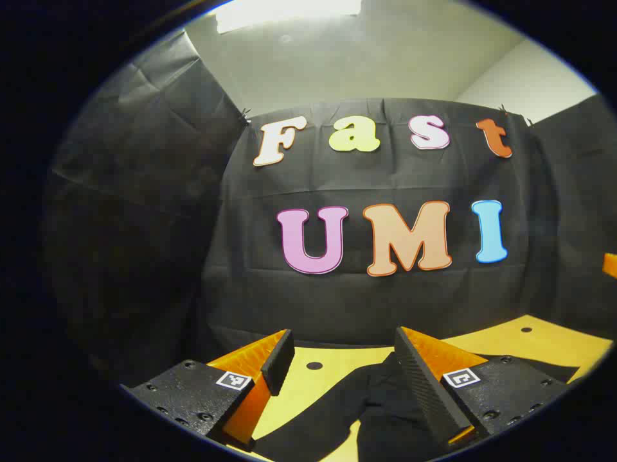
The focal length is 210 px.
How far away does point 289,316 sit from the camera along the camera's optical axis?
29.44 inches

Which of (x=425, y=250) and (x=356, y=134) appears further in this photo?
(x=356, y=134)

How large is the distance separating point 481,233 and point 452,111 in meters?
0.76

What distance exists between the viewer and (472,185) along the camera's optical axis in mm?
632

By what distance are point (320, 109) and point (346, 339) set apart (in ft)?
4.08

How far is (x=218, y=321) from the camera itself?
0.79 meters

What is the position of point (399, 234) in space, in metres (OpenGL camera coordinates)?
(0.327, -0.014, -0.684)

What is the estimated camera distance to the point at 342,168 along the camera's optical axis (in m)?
0.81

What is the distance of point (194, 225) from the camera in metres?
0.75

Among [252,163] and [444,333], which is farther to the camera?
[252,163]

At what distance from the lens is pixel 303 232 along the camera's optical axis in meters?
0.80

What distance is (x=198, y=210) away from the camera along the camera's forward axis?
0.77 m

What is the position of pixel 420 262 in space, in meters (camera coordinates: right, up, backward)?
(0.402, -0.134, -0.653)

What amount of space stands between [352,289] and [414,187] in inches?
20.04

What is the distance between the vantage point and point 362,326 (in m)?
0.67

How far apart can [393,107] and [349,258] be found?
2.887 feet

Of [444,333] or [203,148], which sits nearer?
[444,333]

